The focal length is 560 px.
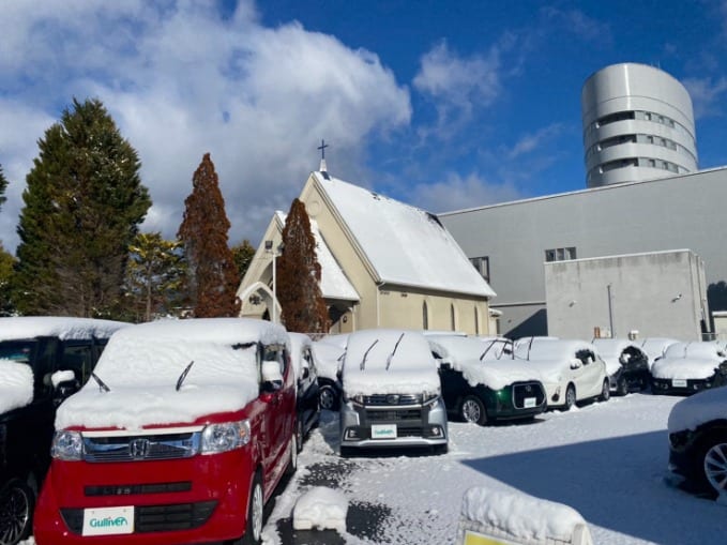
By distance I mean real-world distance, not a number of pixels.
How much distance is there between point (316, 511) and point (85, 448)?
2.35 meters

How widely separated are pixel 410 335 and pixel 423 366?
1326 millimetres

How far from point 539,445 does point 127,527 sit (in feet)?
23.2

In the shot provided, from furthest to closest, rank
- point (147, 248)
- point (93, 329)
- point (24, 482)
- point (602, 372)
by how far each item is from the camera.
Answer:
point (147, 248), point (602, 372), point (93, 329), point (24, 482)

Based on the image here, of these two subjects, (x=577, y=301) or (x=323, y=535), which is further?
(x=577, y=301)

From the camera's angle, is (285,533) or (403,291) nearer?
(285,533)

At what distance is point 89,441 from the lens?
15.2 ft

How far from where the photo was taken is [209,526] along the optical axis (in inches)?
176

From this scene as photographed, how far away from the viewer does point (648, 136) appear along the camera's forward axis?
3059 inches

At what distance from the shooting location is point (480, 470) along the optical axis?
7908 mm

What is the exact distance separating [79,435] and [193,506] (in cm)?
113

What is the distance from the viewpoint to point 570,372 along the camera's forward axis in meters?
13.8

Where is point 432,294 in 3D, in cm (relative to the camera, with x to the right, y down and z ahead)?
(400, 131, 3284)

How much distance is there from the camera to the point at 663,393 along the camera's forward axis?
16.8m

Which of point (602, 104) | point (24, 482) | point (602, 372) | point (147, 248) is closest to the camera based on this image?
point (24, 482)

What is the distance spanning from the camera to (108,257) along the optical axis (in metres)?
25.9

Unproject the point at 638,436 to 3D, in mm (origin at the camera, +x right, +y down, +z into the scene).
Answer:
(4945, 2944, 10112)

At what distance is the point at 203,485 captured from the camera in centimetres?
450

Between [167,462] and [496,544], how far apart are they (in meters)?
2.89

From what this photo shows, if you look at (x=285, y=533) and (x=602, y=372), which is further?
(x=602, y=372)

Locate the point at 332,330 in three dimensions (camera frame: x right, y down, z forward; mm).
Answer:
(-1624, 3032, 29501)

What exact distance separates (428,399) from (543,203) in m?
39.4

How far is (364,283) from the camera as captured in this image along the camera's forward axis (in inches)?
1134
